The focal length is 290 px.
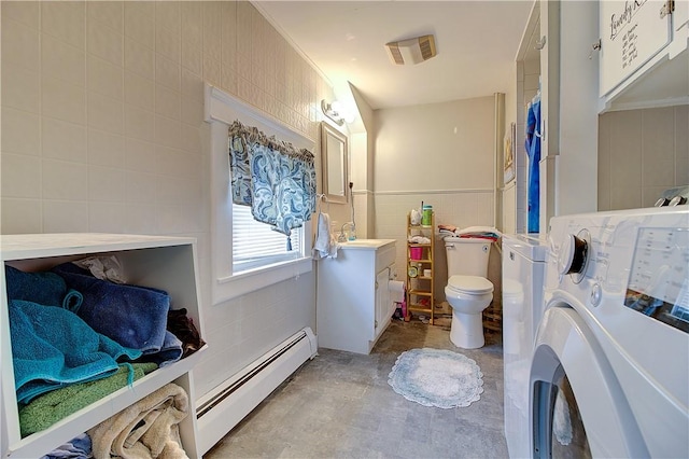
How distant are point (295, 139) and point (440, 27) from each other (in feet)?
4.04

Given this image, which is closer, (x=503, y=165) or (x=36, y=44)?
(x=36, y=44)

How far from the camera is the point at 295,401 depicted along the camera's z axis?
5.48ft

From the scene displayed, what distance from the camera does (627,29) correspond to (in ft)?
2.80

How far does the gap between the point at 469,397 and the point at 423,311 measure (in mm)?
1319

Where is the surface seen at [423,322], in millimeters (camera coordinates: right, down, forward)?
(808, 951, 2934)

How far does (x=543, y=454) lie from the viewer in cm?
74

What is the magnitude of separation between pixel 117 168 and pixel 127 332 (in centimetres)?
66

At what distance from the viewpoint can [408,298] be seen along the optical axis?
3.10 m

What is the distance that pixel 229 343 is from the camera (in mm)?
1527

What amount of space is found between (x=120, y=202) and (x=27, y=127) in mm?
306

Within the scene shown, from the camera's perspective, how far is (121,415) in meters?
0.62

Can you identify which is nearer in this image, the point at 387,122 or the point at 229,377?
the point at 229,377

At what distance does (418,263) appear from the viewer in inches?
120

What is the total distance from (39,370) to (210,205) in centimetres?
101

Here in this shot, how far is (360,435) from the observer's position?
55.3 inches

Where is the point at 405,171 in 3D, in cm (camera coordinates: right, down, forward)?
(71, -67, 335)

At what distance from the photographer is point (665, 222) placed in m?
0.29

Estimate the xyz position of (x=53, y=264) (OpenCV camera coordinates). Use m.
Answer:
(-0.84, 0.10, 0.83)

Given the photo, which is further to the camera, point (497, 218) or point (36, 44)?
point (497, 218)

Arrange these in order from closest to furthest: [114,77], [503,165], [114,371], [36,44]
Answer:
[114,371]
[36,44]
[114,77]
[503,165]

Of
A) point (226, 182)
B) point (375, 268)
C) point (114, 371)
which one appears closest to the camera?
point (114, 371)

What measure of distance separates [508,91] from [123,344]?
3361 millimetres
